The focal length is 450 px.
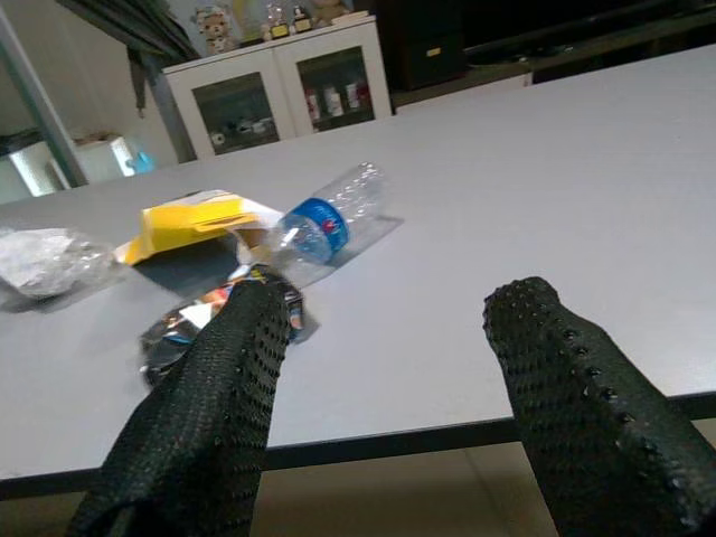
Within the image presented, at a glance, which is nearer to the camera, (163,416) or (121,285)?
(163,416)

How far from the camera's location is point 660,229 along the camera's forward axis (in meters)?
0.286

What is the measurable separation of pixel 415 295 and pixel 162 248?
0.184 meters

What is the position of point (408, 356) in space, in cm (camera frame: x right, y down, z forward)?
(2.8, 4.8, 23.4)

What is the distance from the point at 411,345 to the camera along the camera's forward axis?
0.241 metres

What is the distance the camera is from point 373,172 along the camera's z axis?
1.181 feet

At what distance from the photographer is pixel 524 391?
8.7cm

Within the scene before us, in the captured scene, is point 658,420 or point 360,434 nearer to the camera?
point 658,420

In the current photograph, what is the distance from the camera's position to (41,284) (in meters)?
0.385

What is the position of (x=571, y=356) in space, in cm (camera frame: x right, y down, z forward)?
(3.4, 1.5, 7.1)

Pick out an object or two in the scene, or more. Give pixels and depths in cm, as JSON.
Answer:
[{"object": "wrapper", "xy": [173, 333], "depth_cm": 24.9}]

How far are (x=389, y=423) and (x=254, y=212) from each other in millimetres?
202

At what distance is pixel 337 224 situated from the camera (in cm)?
32.8

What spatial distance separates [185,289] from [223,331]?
311mm

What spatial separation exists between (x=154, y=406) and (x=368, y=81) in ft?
4.838

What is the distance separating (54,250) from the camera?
1.329 ft

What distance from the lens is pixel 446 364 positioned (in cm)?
22.3

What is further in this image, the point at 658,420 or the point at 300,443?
the point at 300,443
